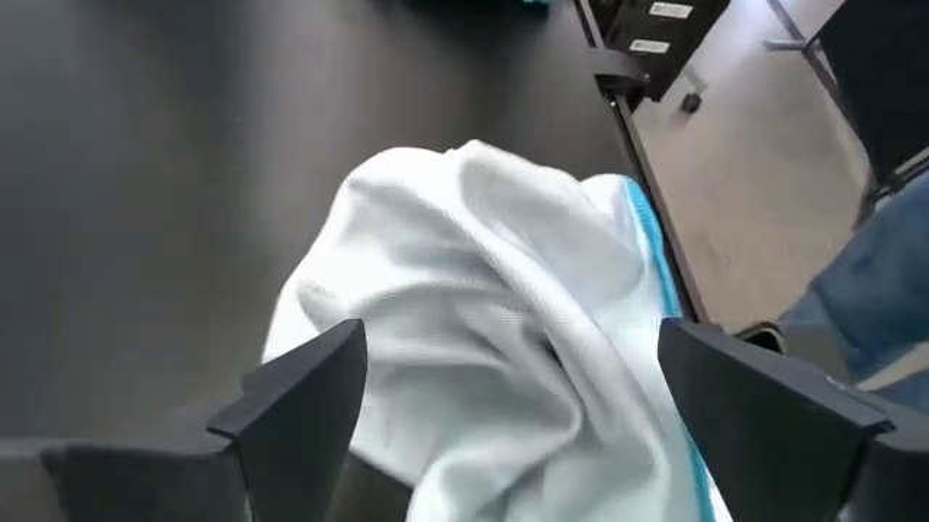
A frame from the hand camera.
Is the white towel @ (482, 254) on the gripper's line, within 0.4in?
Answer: no
